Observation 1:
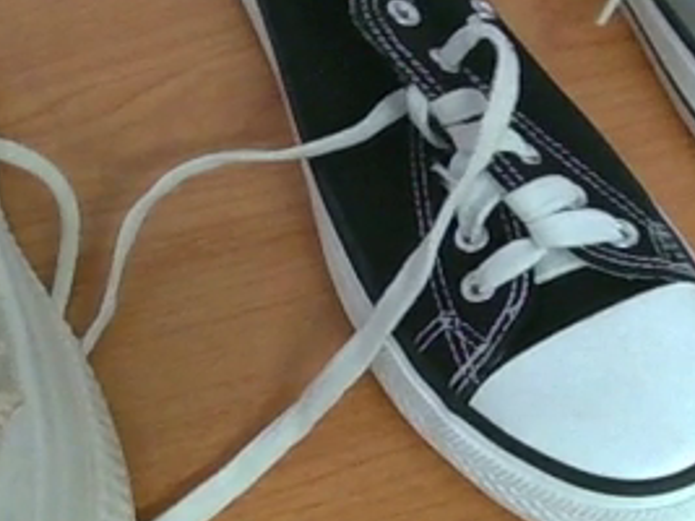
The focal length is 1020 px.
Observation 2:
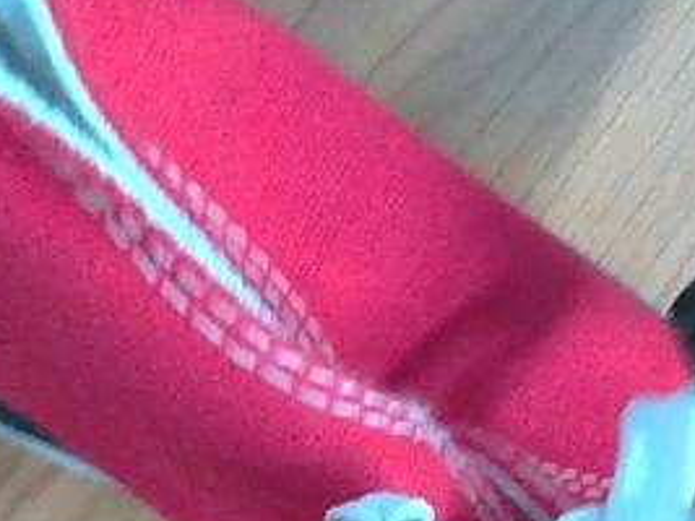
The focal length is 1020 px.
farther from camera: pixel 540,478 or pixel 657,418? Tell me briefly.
Farther: pixel 540,478
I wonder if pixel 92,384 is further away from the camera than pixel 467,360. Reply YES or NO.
NO
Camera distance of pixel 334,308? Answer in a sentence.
It's roughly 129 millimeters from the lens.
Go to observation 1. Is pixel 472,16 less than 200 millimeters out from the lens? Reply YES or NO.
NO
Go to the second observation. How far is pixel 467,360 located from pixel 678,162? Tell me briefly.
Somewhere around 93 millimeters.
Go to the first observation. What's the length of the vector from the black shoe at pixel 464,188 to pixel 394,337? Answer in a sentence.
I get 44 millimeters.
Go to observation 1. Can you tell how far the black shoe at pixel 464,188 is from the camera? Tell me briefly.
Close to 258 millimeters.
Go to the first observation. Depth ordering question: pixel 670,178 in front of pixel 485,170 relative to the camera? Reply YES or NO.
NO
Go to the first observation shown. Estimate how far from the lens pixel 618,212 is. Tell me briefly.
Estimated at 271 millimeters.
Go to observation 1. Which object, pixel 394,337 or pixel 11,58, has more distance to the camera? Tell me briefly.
Probably pixel 11,58.
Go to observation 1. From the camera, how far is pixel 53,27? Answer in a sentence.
It's 350 millimeters away.
